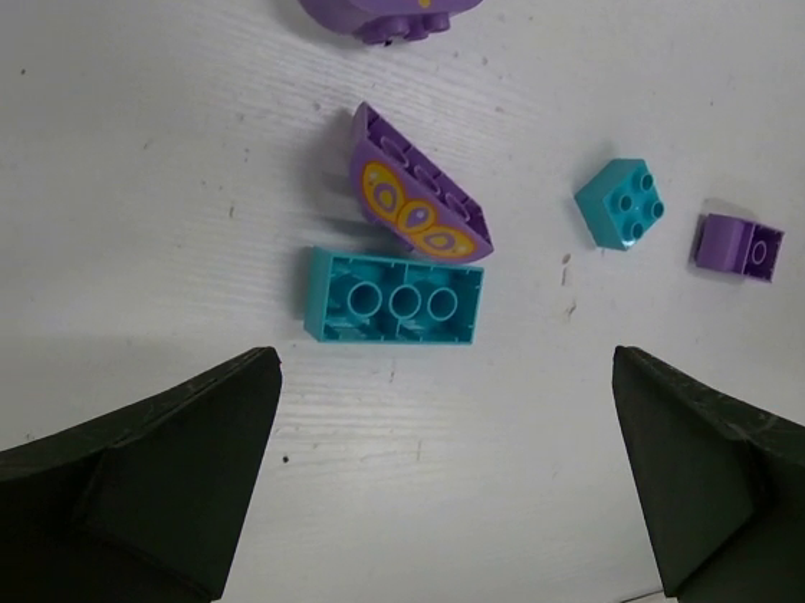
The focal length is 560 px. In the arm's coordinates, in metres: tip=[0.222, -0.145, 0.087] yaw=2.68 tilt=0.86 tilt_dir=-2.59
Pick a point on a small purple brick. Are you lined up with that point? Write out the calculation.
Small purple brick: pixel (736, 246)
Where the gripper would land if lowered straight down: (359, 316)
Error right in the image ≈ 0.222 m
Error up in the image ≈ 0.012 m
Image right, in the arm's axes = (cos(yaw), sin(yaw)) = (cos(2.68), sin(2.68)) = (-0.895, 0.445)
Image up, in the arm's axes = (-sin(yaw), cos(yaw)) = (-0.445, -0.895)
Move = error right × image right + error up × image up = 0.222 × (-0.895, 0.445) + 0.012 × (-0.445, -0.895) = (-0.204, 0.088) m
Target = tip + move = (0.222, -0.145) + (-0.204, 0.088) = (0.018, -0.057) m
Length of the move = √((-0.204)² + 0.088²) = 0.222 m
Lined up (within 0.02 m)? 0.222 ≥ 0.02, so no
